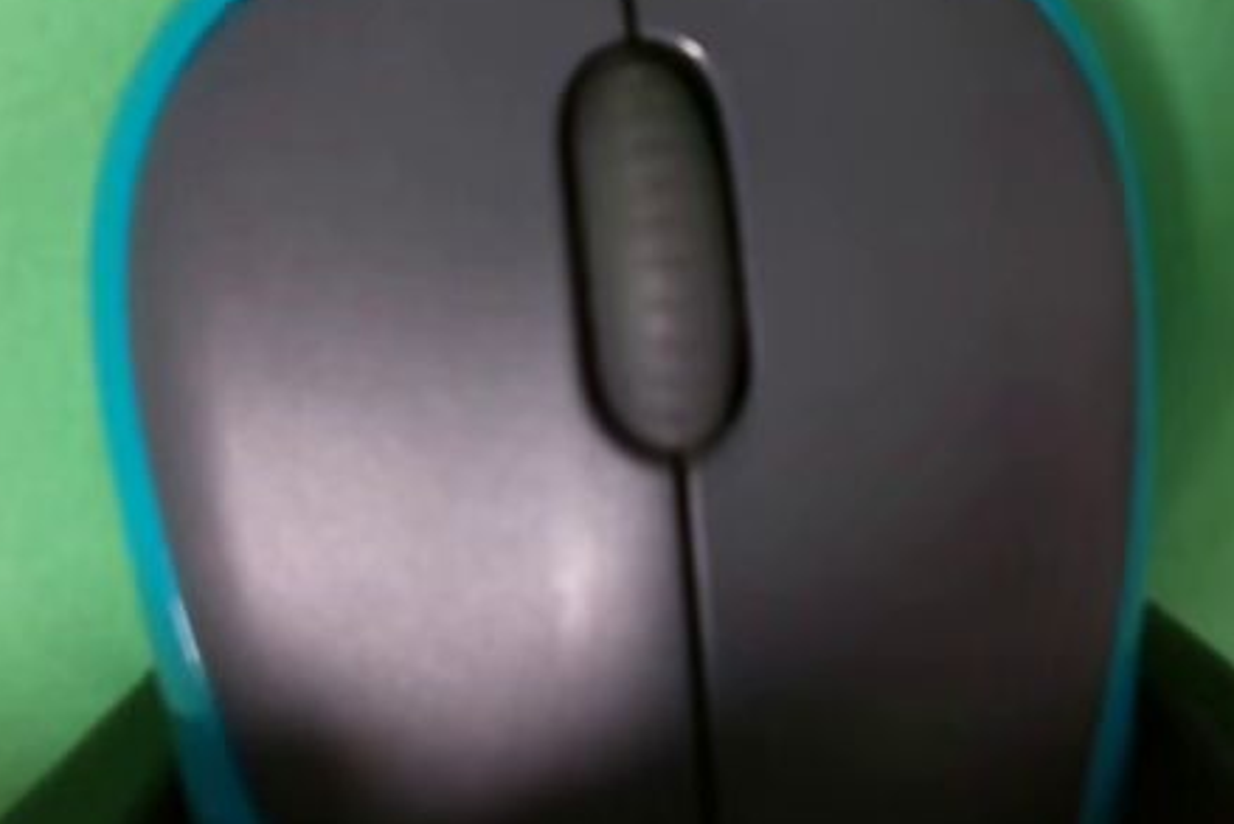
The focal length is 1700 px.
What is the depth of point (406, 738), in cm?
8.5
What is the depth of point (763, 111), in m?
0.084
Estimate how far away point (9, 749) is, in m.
0.125
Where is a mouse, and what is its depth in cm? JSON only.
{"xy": [625, 296], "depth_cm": 8.2}
